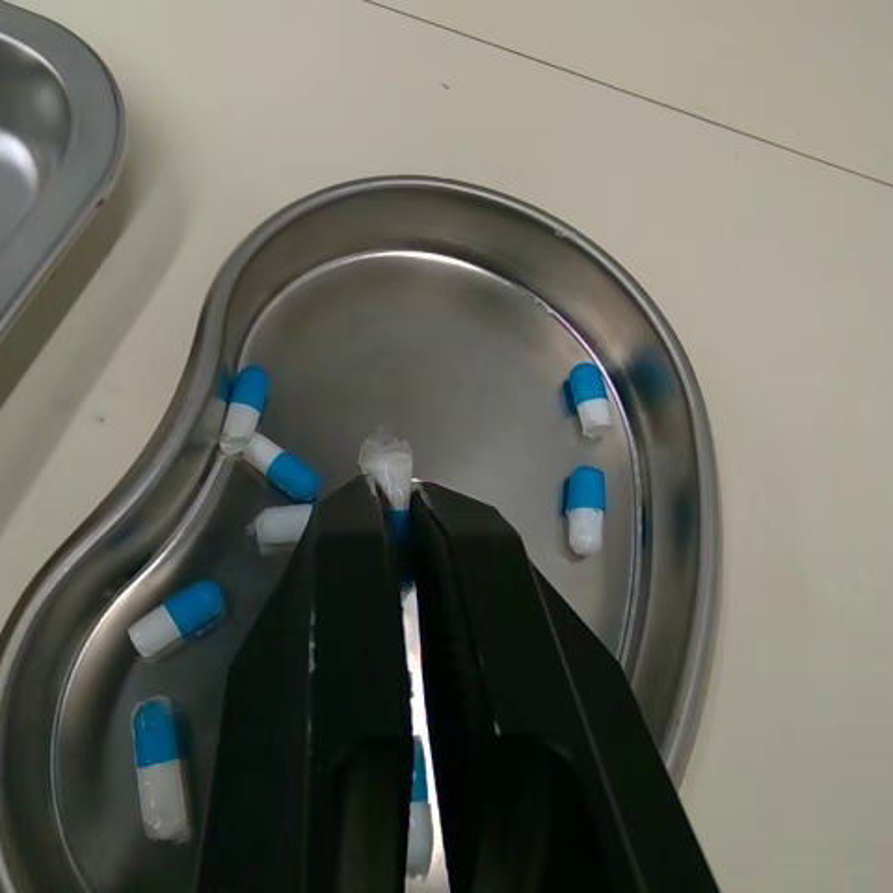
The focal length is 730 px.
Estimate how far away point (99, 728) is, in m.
0.14
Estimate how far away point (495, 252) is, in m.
0.19
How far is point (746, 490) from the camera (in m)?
0.18
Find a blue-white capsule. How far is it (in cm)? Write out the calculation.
Location: (155, 730)
Edge pixels: (150, 700), (168, 841)
Span in the image = √((168 - 150)² + (841 - 700)²) = 142 px
Physical span ≈ 2.5 cm
Depth = focal length · physical span / span in the image = 730 · 2.5 / 142 = 12.9 cm
